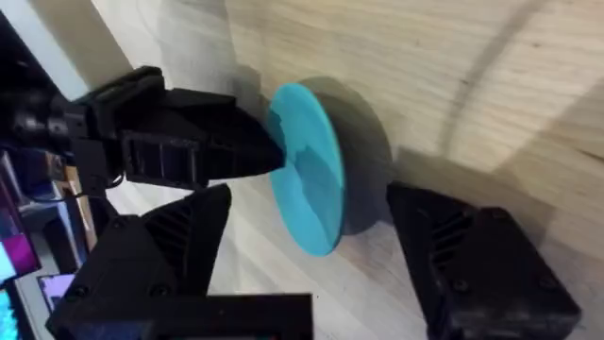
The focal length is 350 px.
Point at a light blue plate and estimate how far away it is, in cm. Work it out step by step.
Pixel: (309, 183)
Edges: (301, 85), (313, 254)
Apparent span = sqrt((313 - 301)^2 + (254 - 85)^2) = 169 px
Physical span ≈ 11.0 cm
Depth = focal length * physical span / apparent span = 350 * 11.0 / 169 = 22.8 cm
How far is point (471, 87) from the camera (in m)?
0.160
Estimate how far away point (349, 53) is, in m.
0.203
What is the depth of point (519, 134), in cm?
15.2
